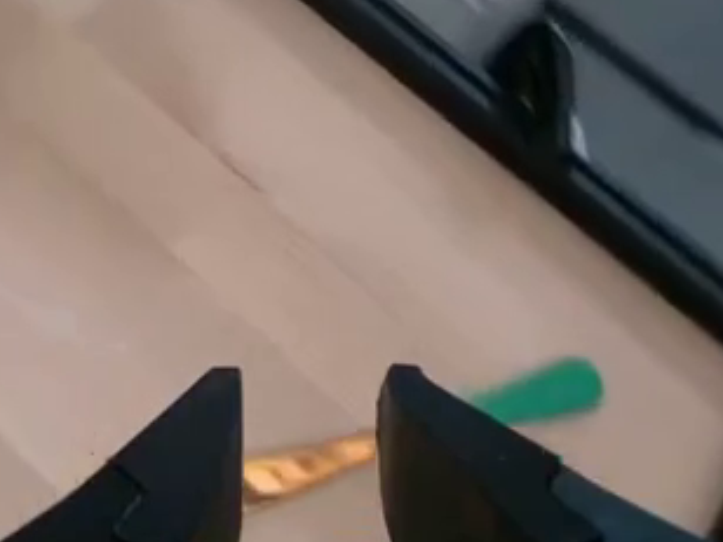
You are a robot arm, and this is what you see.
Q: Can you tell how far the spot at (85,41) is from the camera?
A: That's 13.1 in.
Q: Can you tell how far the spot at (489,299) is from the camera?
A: That's 13.4 in.
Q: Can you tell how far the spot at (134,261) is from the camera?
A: That's 11.6 in.
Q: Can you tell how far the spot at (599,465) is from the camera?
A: That's 12.7 in.
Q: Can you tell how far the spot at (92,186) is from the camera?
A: That's 11.9 in.
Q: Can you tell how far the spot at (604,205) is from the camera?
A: That's 14.5 in.
